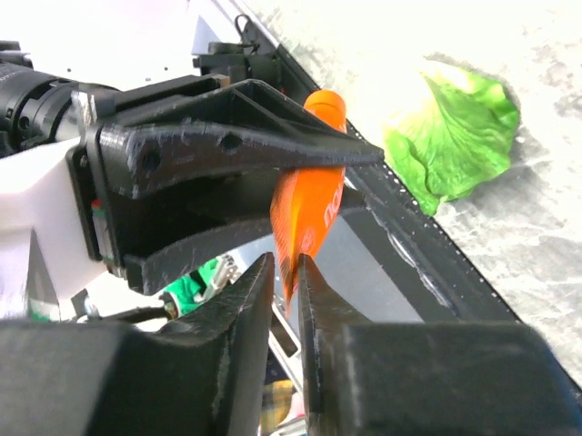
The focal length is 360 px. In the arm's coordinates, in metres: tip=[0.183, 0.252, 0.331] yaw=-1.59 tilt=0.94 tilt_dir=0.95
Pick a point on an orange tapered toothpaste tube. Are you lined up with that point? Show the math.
Orange tapered toothpaste tube: pixel (306, 203)
Going straight down, the gripper lands at: (287, 259)
Gap right in the image ≈ -0.003 m
Gap up in the image ≈ 0.021 m
Image right, in the arm's axes = (cos(yaw), sin(yaw)) = (cos(-1.59), sin(-1.59)) = (-0.019, -1.000)
Image up, in the arm's axes = (-sin(yaw), cos(yaw)) = (1.000, -0.019)
Move = gap right × image right + gap up × image up = -0.003 × (-0.019, -1.000) + 0.021 × (1.000, -0.019) = (0.021, 0.003) m
Goal = tip + move = (0.183, 0.252) + (0.021, 0.003) = (0.204, 0.255) m
Distance to move = √(0.021² + 0.003²) = 0.021 m
Lined up (within 0.02 m)? 0.021 ≥ 0.02, so no
